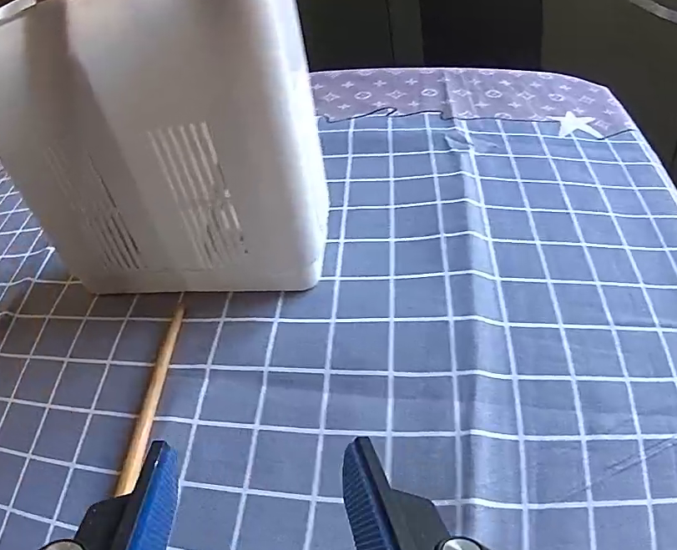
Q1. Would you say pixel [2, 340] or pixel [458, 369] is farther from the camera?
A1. pixel [2, 340]

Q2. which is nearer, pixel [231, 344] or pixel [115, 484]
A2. pixel [115, 484]

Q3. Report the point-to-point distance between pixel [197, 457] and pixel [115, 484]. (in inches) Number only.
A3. 1.4

